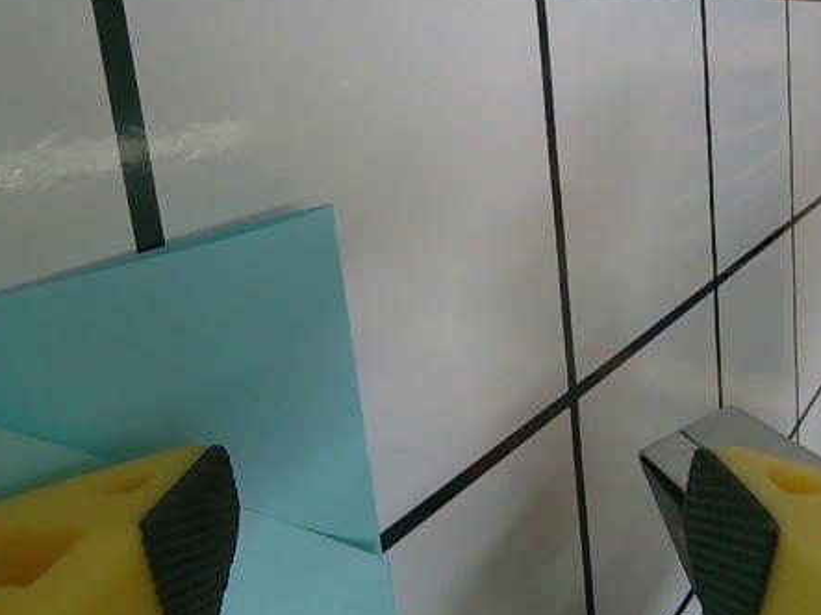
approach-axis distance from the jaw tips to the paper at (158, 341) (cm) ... 0.9
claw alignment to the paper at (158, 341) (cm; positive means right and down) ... [-3.9, -1.5]
